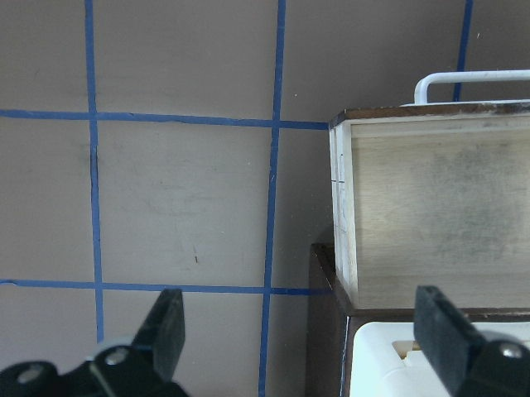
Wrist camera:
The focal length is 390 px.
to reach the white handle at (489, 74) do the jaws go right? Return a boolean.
True

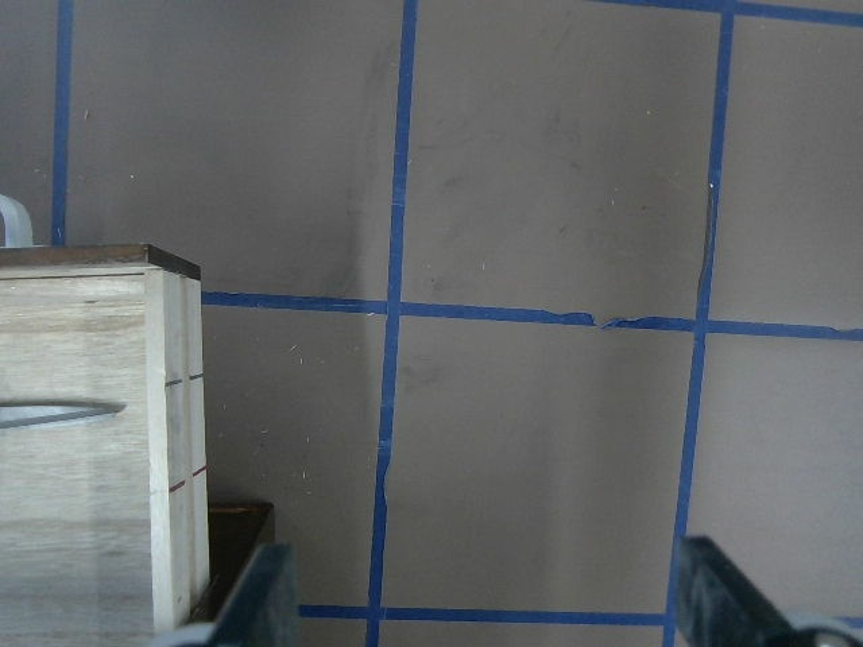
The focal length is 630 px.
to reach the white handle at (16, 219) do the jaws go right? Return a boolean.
False

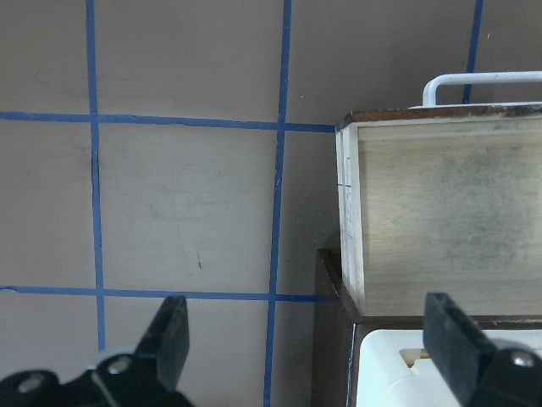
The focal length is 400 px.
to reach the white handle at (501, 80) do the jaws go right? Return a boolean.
True

